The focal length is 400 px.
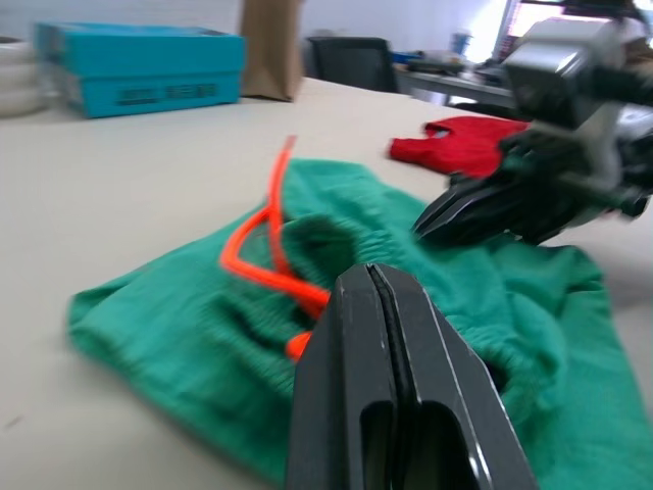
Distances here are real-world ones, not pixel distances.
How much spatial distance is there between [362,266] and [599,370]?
5.57 inches

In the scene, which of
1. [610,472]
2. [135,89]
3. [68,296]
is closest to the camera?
[610,472]

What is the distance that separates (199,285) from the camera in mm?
158

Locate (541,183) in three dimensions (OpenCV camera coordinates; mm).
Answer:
(122, -34, 225)

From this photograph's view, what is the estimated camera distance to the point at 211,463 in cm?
12.8

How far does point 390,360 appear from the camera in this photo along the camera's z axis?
6.2 centimetres

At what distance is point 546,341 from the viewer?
0.495ft

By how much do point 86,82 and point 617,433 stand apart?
56.4 centimetres

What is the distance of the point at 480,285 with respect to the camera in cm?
18.0

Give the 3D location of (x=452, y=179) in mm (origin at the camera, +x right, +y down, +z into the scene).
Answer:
(81, -41, 256)

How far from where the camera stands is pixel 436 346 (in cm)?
6.4

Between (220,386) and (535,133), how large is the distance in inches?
8.33

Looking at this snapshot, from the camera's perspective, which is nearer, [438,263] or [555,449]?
[555,449]

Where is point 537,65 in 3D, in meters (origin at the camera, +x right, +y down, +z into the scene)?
(0.103, -0.086, 0.192)

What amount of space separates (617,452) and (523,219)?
13.1 cm

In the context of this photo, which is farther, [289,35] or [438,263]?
[289,35]

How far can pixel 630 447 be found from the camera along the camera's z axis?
13.5 cm

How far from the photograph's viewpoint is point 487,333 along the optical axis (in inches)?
5.68

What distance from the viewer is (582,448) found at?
13.3 cm

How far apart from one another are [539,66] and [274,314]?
0.566 feet

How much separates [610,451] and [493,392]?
11.2 cm

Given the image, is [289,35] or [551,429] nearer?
[551,429]

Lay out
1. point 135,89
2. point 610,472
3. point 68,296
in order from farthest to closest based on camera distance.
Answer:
point 135,89 → point 68,296 → point 610,472
